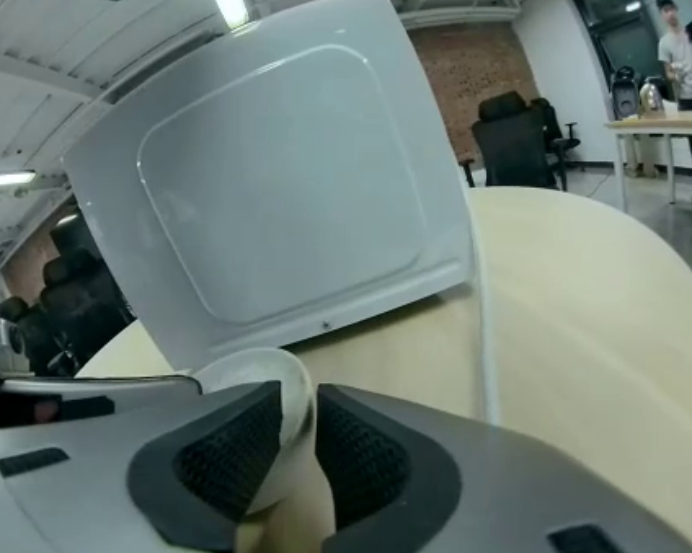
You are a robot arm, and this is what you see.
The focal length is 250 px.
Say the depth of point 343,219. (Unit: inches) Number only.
7.4

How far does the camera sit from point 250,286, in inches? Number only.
7.7

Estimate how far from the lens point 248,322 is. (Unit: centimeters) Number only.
20.5

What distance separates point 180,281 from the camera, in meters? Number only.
0.182

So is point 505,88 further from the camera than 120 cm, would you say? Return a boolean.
True

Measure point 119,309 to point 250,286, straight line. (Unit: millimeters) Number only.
1682

